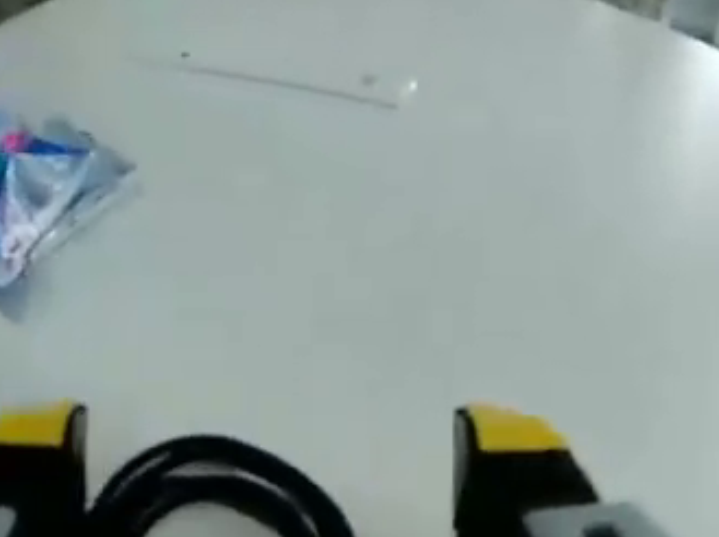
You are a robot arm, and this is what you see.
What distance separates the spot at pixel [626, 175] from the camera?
Roughly 32.7 centimeters.
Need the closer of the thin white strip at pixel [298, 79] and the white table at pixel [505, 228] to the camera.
The white table is closest.
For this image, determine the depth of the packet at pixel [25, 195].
That's 19.9 centimeters.
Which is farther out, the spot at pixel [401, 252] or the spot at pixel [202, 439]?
The spot at pixel [401, 252] is more distant.
